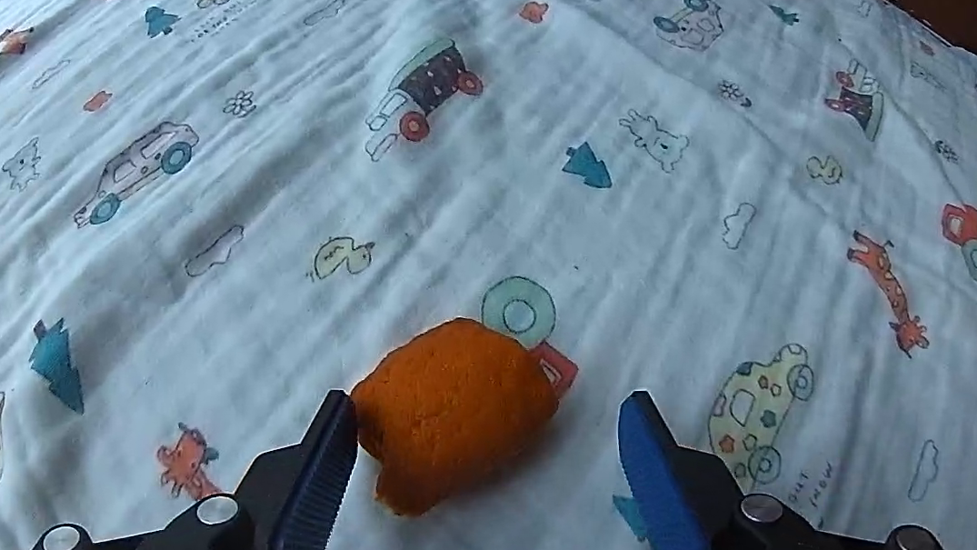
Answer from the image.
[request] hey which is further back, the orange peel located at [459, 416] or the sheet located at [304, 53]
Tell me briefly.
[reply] Probably the sheet.
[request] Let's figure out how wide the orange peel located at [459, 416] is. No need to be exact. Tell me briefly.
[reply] roughly 4 centimetres
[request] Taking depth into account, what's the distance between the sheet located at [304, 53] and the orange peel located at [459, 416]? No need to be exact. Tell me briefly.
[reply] Straight line: 16 centimetres.
